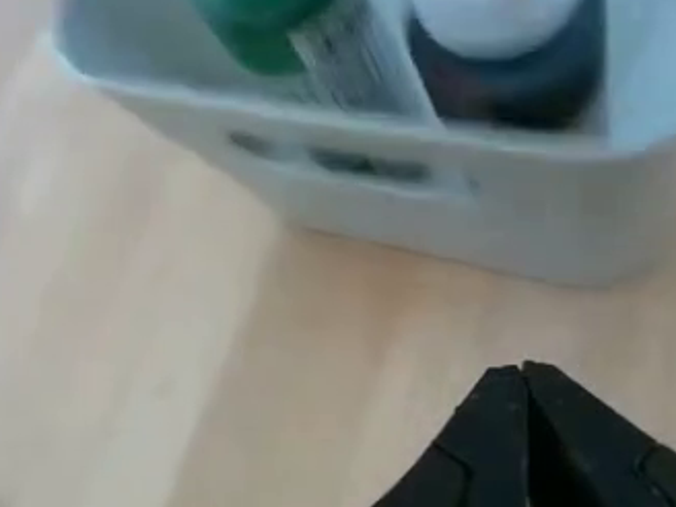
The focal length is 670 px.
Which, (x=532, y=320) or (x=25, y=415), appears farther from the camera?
(x=25, y=415)

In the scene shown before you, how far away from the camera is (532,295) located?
16.9cm

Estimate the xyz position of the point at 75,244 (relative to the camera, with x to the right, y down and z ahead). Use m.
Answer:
(-0.085, -0.003, 0.236)

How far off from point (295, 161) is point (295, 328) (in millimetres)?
65

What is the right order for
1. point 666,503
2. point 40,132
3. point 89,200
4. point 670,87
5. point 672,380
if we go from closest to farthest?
point 666,503 < point 672,380 < point 670,87 < point 89,200 < point 40,132

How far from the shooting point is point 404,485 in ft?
0.217

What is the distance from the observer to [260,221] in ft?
0.694

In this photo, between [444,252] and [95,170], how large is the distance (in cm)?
13.4

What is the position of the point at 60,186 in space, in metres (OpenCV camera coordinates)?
(-0.094, -0.023, 0.249)

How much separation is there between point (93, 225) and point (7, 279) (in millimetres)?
34

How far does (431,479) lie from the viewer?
0.067 meters

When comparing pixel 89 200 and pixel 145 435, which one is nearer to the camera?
pixel 145 435

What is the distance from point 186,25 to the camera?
0.574 feet

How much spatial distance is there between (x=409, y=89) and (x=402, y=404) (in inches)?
3.14

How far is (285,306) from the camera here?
197mm

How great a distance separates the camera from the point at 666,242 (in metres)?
0.160

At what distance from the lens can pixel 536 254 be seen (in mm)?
147

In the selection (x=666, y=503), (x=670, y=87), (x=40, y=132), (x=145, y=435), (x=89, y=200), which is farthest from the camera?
(x=40, y=132)

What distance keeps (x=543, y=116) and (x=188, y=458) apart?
0.442 ft

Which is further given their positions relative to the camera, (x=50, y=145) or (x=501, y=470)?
(x=50, y=145)

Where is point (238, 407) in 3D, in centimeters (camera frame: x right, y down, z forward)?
(-2.7, 4.2, 19.0)

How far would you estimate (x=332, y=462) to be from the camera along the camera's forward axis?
6.85 inches

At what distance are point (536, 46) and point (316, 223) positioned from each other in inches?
3.93
